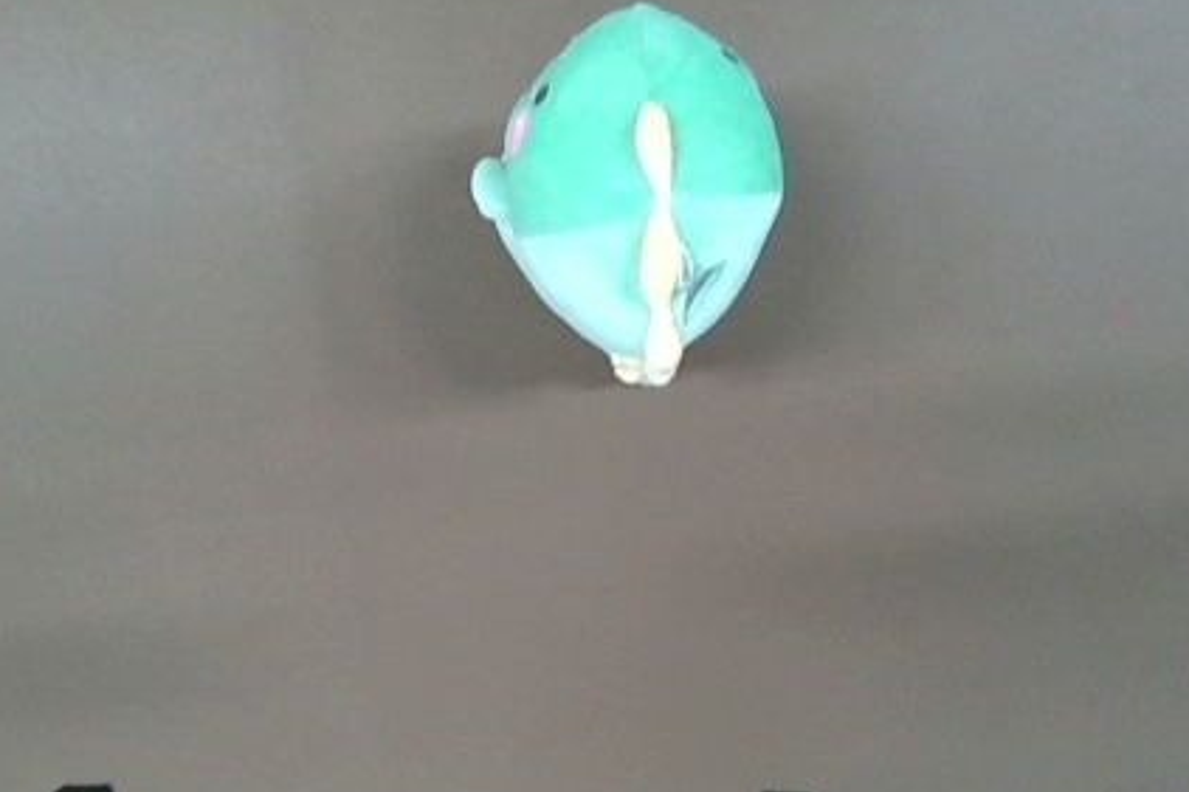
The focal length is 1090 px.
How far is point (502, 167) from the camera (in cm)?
45.2
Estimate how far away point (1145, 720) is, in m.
0.599
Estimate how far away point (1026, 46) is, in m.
0.531
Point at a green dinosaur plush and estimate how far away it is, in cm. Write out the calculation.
Location: (635, 184)
Opposite edges: (538, 292), (753, 77)
Apparent size = √((753 − 538)² + (292 − 77)²) = 304 px
Real size ≈ 11.1 cm
Depth = focal length × real size / apparent size = 1090 × 11.1 / 304 = 39.8 cm
